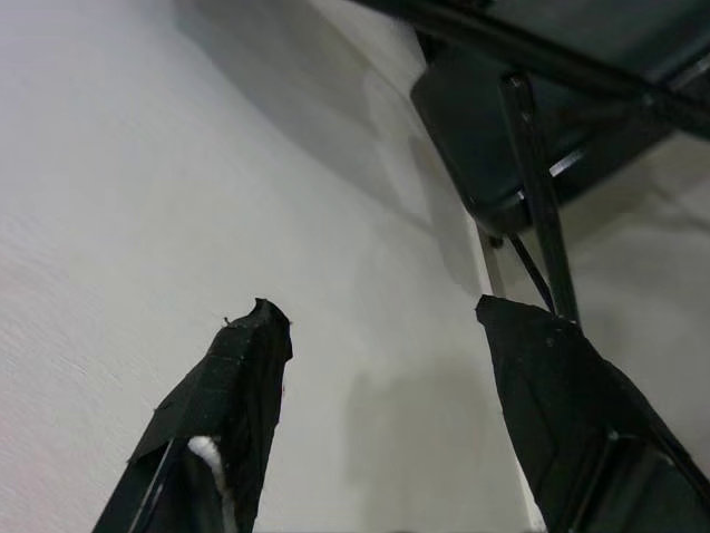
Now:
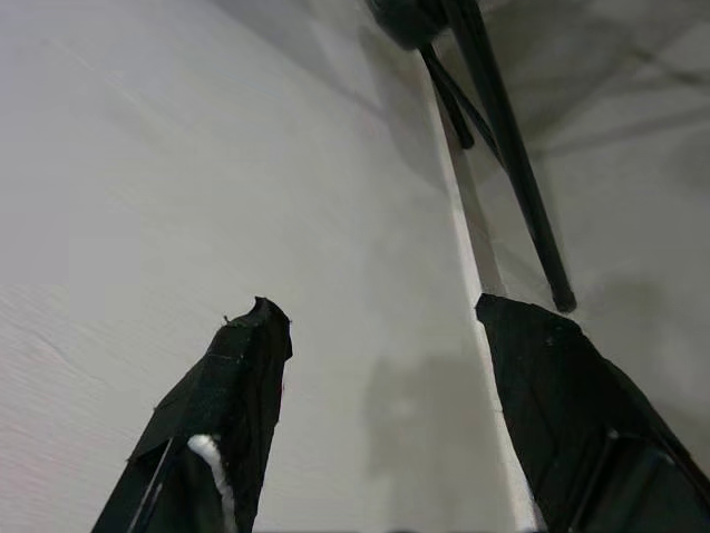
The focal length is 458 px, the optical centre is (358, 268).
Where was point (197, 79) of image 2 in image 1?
[324, 253]
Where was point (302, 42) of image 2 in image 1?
[380, 181]
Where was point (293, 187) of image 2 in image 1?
[389, 339]
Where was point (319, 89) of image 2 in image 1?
[395, 226]
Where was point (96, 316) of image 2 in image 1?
[289, 512]
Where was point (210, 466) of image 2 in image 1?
on the gripper
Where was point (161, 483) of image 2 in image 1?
on the gripper
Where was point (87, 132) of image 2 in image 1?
hidden
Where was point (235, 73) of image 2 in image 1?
[344, 234]
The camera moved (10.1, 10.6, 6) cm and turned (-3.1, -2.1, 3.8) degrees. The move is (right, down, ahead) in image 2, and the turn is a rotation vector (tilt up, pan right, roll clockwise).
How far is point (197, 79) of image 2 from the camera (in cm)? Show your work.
Match in image 1: (324, 253)
Lens distortion: small
Without the rotation = (324, 253) rotated by (3.1, 2.1, -3.8) degrees = (339, 230)
Parallax in y = 230 − 79 = 151 px
Pixels from centre = 230 − 268 = -38 px
Depth = (focal length × move down − pixels from centre × move ahead) ÷ parallax = (458 × 10.6 − (-38) × 6) ÷ 151 = (4854.8 − (-228)) ÷ 151 = 5082.8 ÷ 151 = 33.7 cm
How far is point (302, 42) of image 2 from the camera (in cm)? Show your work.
Match in image 1: (380, 181)
Lens distortion: small
Without the rotation = (380, 181) rotated by (3.1, 2.1, -3.8) degrees = (390, 153)
Parallax in y = 153 − 42 = 111 px
Pixels from centre = 153 − 268 = -115 px
Depth = (focal length × move down − pixels from centre × move ahead) ÷ parallax = (458 × 10.6 − (-115) × 6) ÷ 111 = (4854.8 − (-690)) ÷ 111 = 5544.8 ÷ 111 = 50.0 cm
